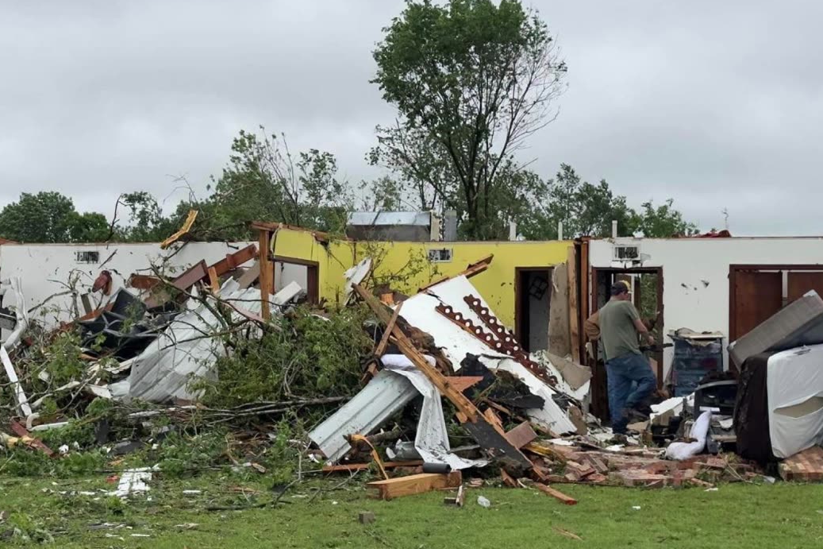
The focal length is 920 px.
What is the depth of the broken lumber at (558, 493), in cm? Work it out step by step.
Opposite edges: (534, 483), (576, 504)
True span ≈ 35.4 cm
Span in the image = √((576 − 534)² + (504 − 483)²) = 47 px
Depth = focal length × true span / span in the image = 920 × 35.4 / 47 = 692.9 cm
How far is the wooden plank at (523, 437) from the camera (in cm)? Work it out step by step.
Opposite edges: (509, 442), (533, 427)
True span ≈ 24.2 cm
Span in the image = √((533 − 509)² + (442 − 427)²) = 28 px
Depth = focal length × true span / span in the image = 920 × 24.2 / 28 = 795.1 cm
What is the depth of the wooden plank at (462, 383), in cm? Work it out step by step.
Opposite edges: (446, 378), (483, 378)
True span ≈ 34.8 cm
Span in the image = 483 − 446 = 37 px
Depth = focal length × true span / span in the image = 920 × 34.8 / 37 = 865.3 cm
